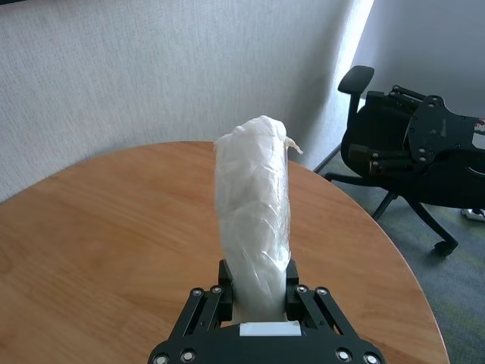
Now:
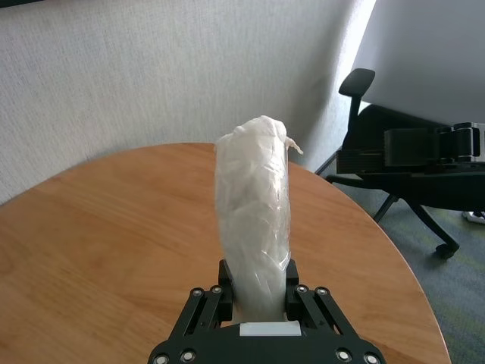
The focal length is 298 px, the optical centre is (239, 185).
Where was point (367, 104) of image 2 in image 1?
[367, 101]
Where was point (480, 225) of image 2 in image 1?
[479, 222]
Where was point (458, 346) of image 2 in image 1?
[456, 343]
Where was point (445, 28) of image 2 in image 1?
[444, 25]
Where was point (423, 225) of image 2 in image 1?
[422, 222]
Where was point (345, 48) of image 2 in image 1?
[344, 46]
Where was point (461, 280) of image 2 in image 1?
[460, 277]
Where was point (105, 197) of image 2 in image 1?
[104, 196]
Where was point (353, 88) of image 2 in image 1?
[352, 85]
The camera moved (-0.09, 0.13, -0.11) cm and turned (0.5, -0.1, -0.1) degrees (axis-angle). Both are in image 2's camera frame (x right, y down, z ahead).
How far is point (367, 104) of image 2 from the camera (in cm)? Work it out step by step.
Same point in image 1: (367, 101)
Lens distortion: small
Corrected for the turn = (367, 101) rotated by (-0.5, 0.1, 0.1) degrees = (367, 104)
Disparity in x = 367 - 367 = 0 px, too small to triangulate
Estimated depth ~ 126.4 cm
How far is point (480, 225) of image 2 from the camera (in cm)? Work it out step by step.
Same point in image 1: (479, 222)
Lens distortion: small
Corrected for the turn = (479, 222) rotated by (-0.5, 0.1, 0.1) degrees = (480, 225)
Disparity in x = 480 - 480 = 0 px, too small to triangulate
Estimated depth ~ 141.1 cm
